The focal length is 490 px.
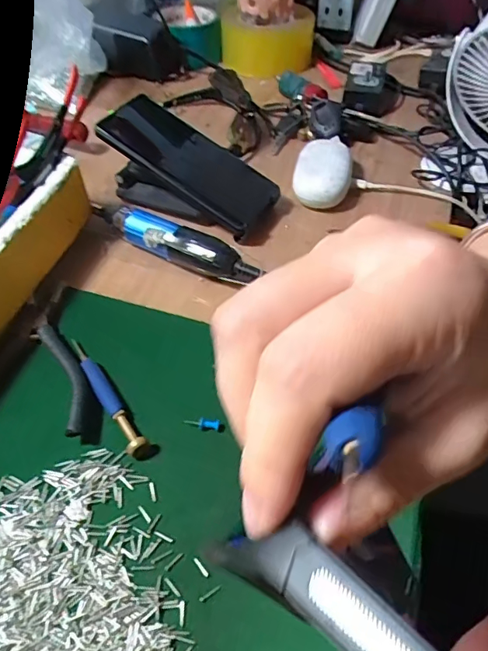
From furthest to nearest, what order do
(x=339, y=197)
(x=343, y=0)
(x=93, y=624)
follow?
(x=343, y=0) → (x=339, y=197) → (x=93, y=624)

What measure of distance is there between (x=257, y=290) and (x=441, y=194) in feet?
1.446

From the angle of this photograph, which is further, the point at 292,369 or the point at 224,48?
the point at 224,48

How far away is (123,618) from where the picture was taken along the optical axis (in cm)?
25.5

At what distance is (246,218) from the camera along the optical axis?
455mm

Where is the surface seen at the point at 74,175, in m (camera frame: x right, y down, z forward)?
(-0.146, -0.129, 0.424)

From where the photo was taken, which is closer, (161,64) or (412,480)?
(412,480)

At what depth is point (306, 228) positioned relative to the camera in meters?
0.468

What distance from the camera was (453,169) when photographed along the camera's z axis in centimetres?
50.0

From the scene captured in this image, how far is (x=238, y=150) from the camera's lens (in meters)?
0.535

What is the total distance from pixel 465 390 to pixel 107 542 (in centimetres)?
23.7

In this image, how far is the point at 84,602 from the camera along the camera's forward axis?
0.854 feet

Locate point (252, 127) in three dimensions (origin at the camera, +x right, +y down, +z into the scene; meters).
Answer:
(0.009, -0.230, 0.569)

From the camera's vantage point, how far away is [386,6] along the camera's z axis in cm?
70.9

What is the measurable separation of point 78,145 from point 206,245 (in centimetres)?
25.9

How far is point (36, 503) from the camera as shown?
296 mm

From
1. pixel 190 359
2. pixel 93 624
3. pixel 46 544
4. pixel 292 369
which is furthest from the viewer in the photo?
pixel 190 359

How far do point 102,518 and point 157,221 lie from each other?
248 millimetres

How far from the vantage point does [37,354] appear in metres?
0.359

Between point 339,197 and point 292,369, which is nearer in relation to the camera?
point 292,369

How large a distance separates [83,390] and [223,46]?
0.591 meters

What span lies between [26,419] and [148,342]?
9.6cm

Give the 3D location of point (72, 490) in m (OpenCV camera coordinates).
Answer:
(-0.104, 0.101, 0.301)
